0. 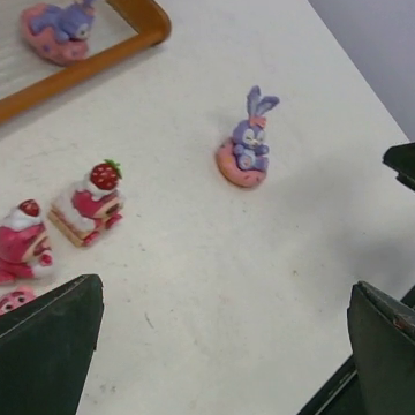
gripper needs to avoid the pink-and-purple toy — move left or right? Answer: right
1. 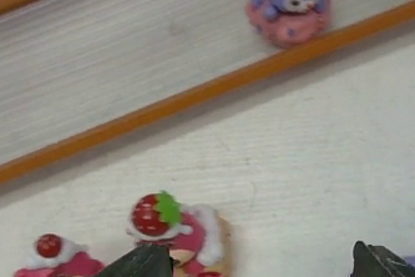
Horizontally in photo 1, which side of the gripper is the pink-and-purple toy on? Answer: right
